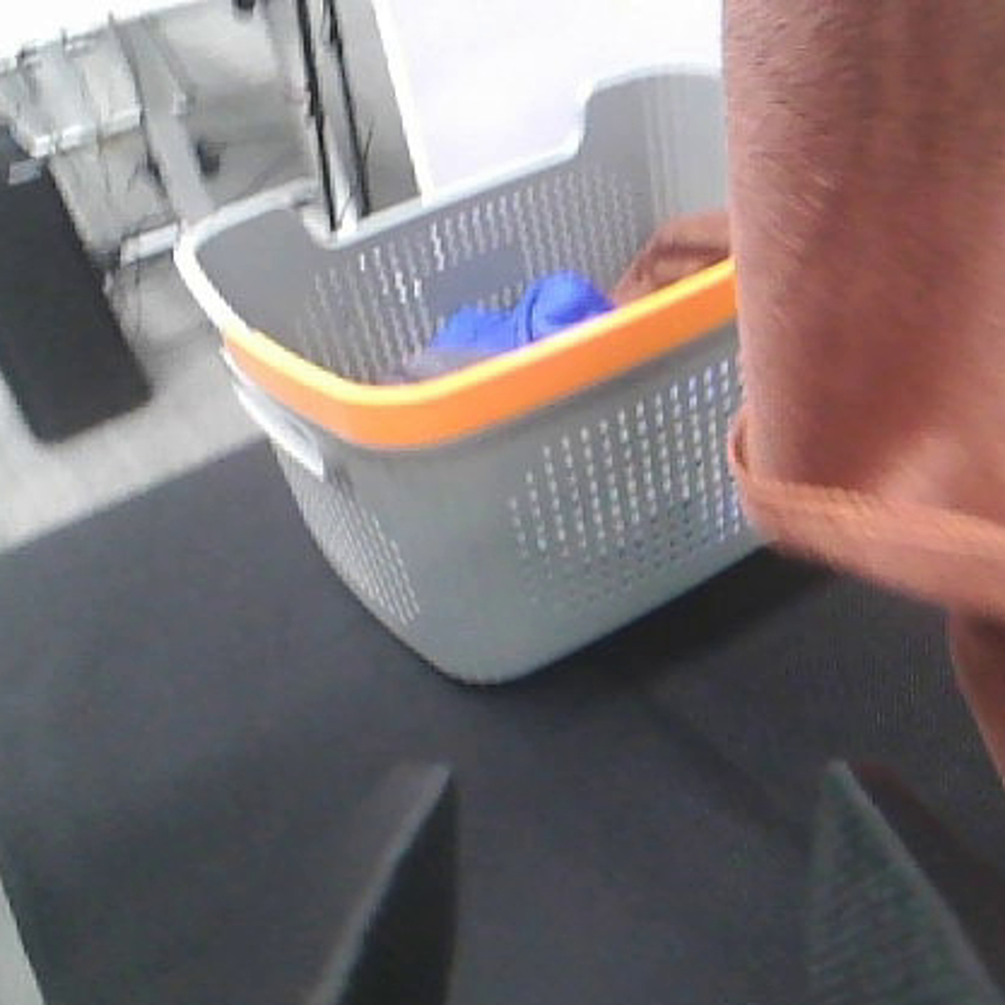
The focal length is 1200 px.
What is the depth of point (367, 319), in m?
0.695
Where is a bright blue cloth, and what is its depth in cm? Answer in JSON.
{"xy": [565, 300], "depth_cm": 67.7}
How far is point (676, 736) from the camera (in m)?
0.587
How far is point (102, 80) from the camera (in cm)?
290.5
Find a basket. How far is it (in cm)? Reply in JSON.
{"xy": [512, 504], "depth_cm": 52.2}
